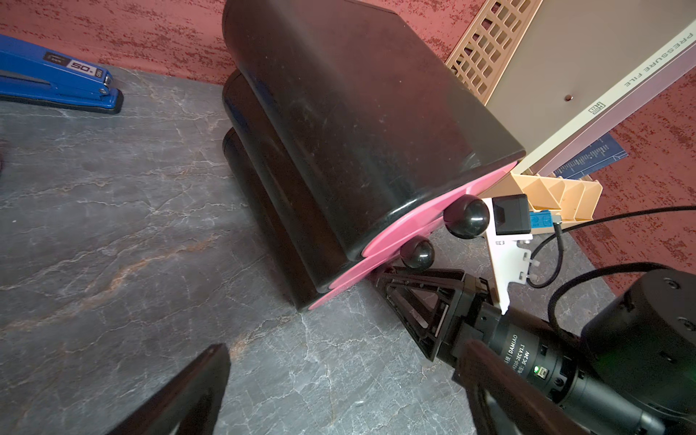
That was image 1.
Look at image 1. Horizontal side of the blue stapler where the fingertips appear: right
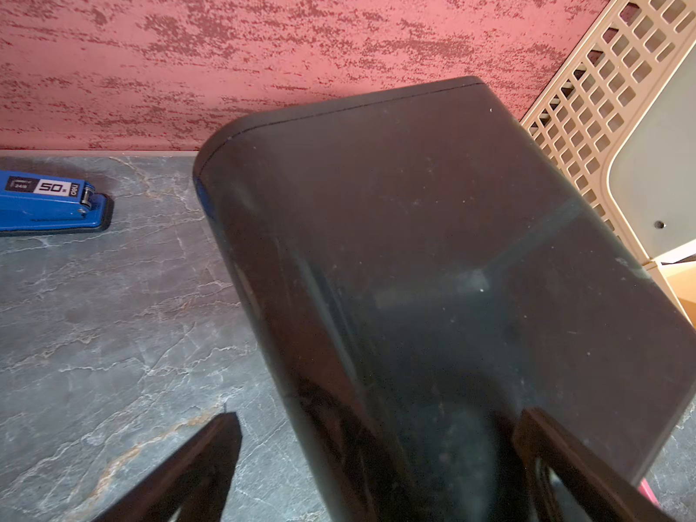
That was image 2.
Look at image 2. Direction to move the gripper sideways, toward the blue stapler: left.
